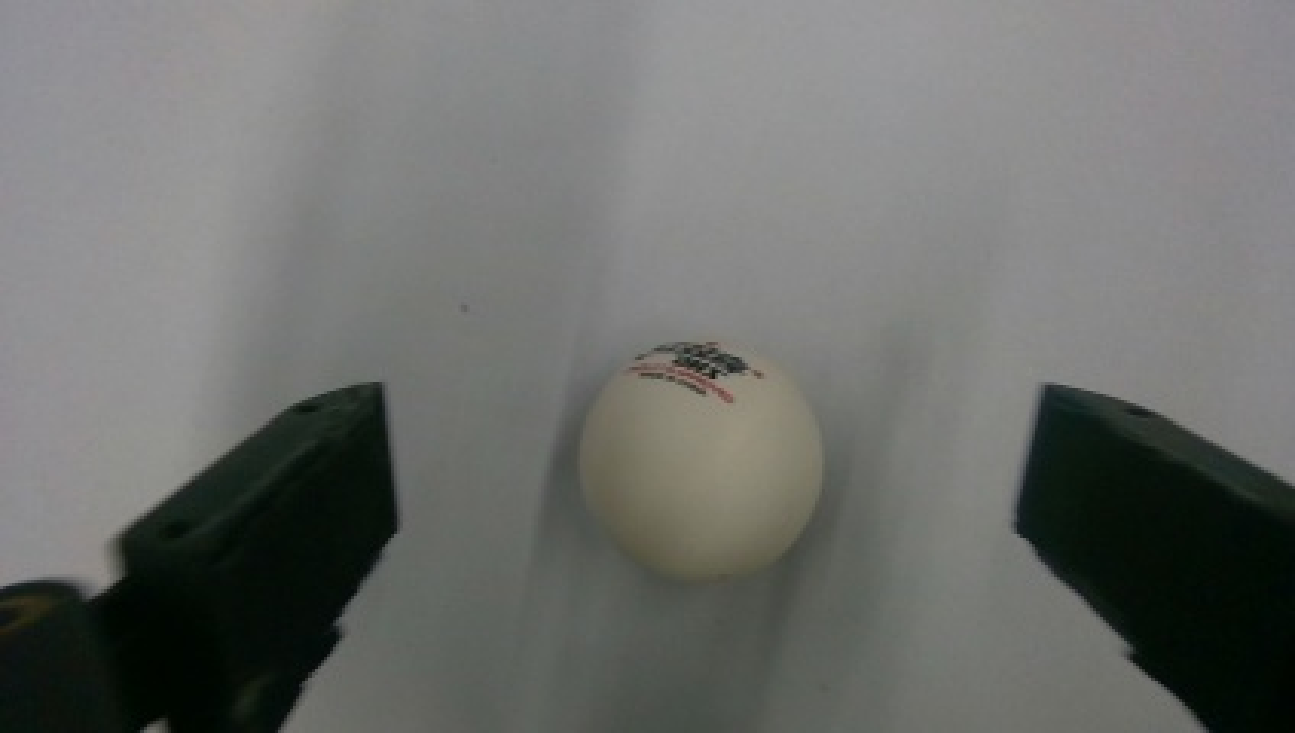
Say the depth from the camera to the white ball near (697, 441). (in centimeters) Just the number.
9.7
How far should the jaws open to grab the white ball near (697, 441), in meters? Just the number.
0.038
